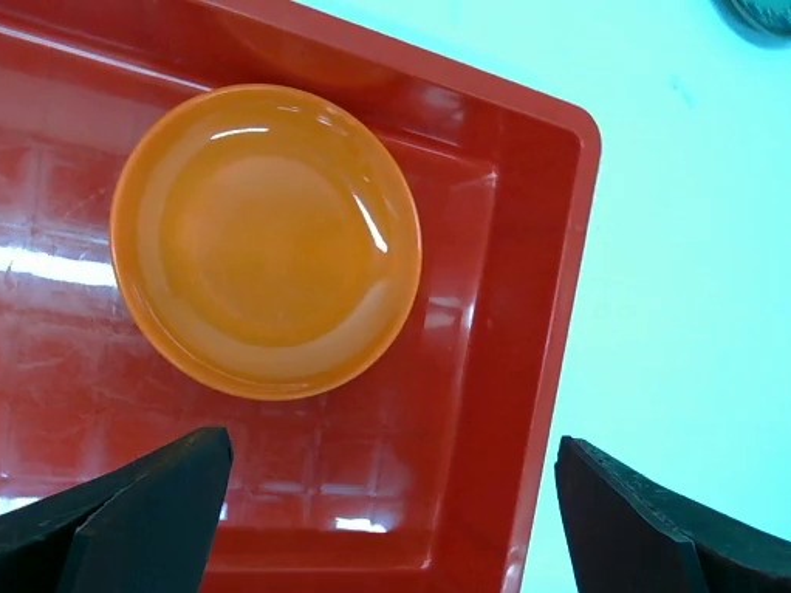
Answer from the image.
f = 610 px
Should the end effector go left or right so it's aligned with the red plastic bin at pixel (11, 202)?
Going by the photo, left.
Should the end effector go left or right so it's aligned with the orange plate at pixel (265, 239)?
Going by the photo, left.
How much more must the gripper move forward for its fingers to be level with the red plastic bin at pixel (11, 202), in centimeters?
Around 15.4cm to go.
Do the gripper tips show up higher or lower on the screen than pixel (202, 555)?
The gripper tips are higher in the frame.
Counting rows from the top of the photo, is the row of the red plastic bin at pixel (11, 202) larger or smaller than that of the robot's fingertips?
The row number is smaller for the red plastic bin at pixel (11, 202).
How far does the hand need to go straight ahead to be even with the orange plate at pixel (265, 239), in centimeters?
About 16.0cm along the axis.
